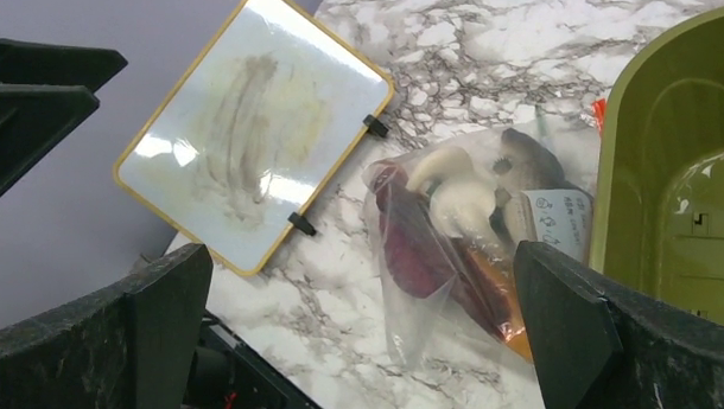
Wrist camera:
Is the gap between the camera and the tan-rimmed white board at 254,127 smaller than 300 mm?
no
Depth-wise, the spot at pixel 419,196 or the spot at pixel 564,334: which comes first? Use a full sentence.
Between the spot at pixel 419,196 and the spot at pixel 564,334, the lens is nearest to the spot at pixel 564,334.
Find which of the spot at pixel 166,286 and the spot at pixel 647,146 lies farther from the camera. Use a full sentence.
Of the spot at pixel 166,286 and the spot at pixel 647,146, the one farther from the camera is the spot at pixel 647,146.
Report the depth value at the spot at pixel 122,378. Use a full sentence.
From the lens, the spot at pixel 122,378 is about 101 mm away.
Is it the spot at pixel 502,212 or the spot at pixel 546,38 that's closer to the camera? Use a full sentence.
Of the spot at pixel 546,38 and the spot at pixel 502,212, the one nearer the lens is the spot at pixel 502,212.
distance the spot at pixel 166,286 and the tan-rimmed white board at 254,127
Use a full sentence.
The tan-rimmed white board at 254,127 lies at a distance from the spot at pixel 166,286 of about 516 mm.
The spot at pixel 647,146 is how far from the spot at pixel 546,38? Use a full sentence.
The spot at pixel 647,146 lies at a distance from the spot at pixel 546,38 of about 258 mm.
